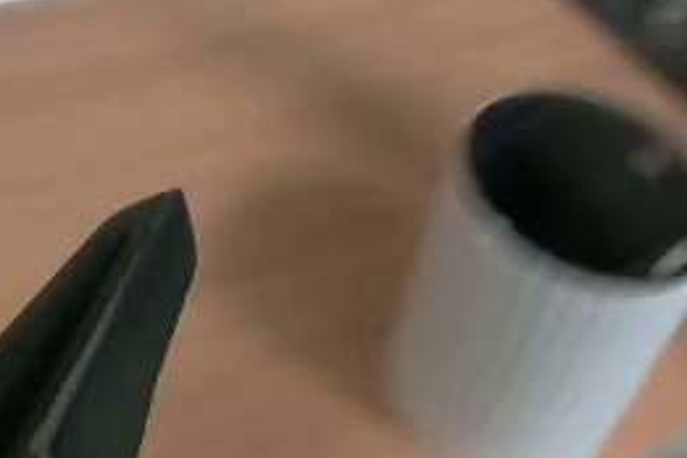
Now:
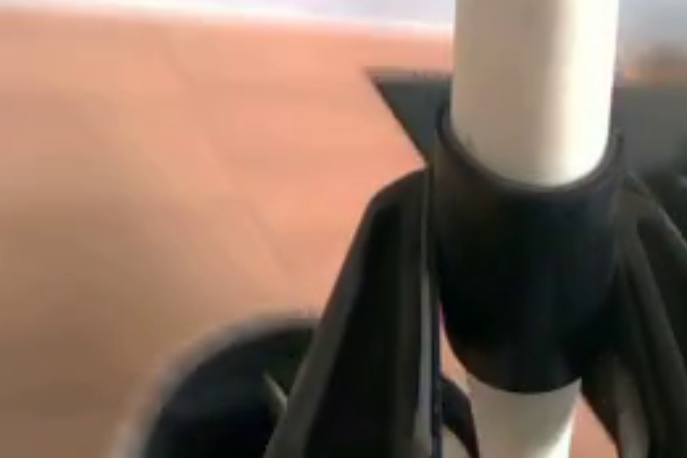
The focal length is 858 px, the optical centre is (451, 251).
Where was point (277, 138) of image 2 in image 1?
[468, 25]
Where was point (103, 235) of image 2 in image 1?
[364, 118]
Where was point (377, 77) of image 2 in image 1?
out of view
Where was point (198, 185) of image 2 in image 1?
[420, 71]
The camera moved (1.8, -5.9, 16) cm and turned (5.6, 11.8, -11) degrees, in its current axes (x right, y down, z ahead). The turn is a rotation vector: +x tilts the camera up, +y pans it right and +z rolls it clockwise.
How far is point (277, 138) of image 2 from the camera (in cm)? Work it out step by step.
Match in image 1: (468, 25)
Lens distortion: small
Without the rotation = (468, 25) rotated by (-5.6, -11.8, 11) degrees = (327, 101)
Disparity in x = 327 - 277 = 50 px
Pixels from centre = 327 - 451 = -124 px
Depth = (focal length × move right - pixels from centre × move ahead) / disparity = (858 × 1.8 - (-124) × 16) / 50 = (1544.4 - (-1984)) / 50 = 3528.4 / 50 = 70.6 cm
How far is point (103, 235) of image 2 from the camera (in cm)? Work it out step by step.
Match in image 1: (364, 118)
Lens distortion: small
Without the rotation = (364, 118) rotated by (-5.6, -11.8, 11) degrees = (202, 167)
Disparity in x = 202 - 103 = 99 px
Pixels from centre = 202 - 451 = -249 px
Depth = (focal length × move right - pixels from centre × move ahead) / disparity = (858 × 1.8 - (-249) × 16) / 99 = (1544.4 - (-3984)) / 99 = 5528.4 / 99 = 55.8 cm
